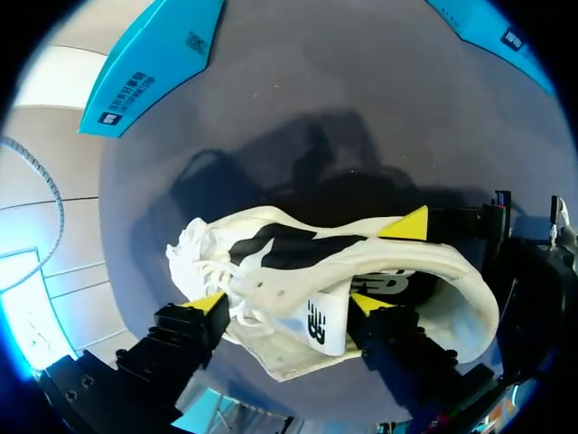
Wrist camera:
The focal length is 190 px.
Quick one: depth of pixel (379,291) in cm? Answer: 13cm.
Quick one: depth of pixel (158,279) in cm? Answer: 29cm.
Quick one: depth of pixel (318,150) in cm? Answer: 17cm.
